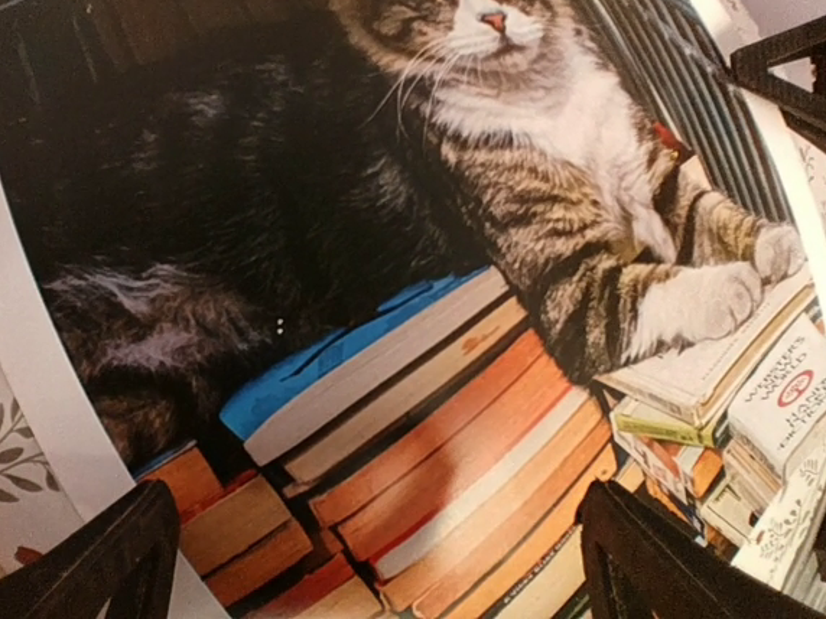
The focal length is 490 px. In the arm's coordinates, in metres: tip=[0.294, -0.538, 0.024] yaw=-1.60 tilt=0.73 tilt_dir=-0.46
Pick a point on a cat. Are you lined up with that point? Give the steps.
Cat: at (457, 132)
Going straight down, the gripper lands at: (350, 492)
Offset right in the image: about 0.031 m
Offset up in the image: about 0.099 m
Image right, in the arm's axes = (cos(yaw), sin(yaw)) = (cos(-1.60), sin(-1.60)) = (-0.029, -1.000)
Image up, in the arm's axes = (-sin(yaw), cos(yaw)) = (1.000, -0.029)
Move = offset right * image right + offset up * image up = 0.031 * (-0.029, -1.000) + 0.099 * (1.000, -0.029) = (0.098, -0.034) m
New position = tip + move = (0.294, -0.538) + (0.098, -0.034) = (0.392, -0.572) m
Distance to move = sqrt(0.098^2 + (-0.034)^2) = 0.104 m
Lined up (within 0.02 m)? 0.104 >= 0.02, so no
